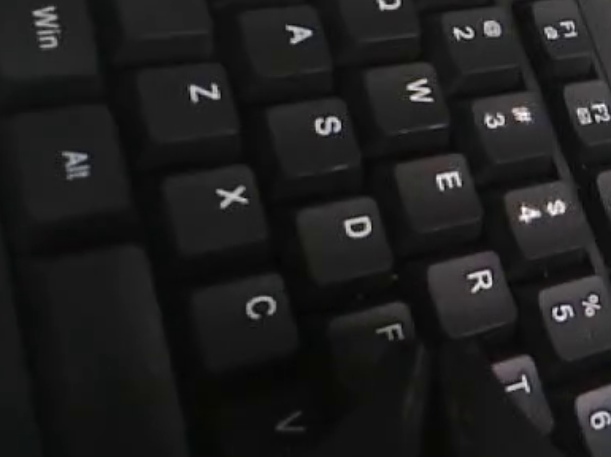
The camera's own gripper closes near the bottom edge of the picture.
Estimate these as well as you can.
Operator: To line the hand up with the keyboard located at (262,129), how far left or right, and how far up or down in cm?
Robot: left by 2.9 cm; up by 4.1 cm
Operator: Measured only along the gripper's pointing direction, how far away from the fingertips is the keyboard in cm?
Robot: 3.0 cm
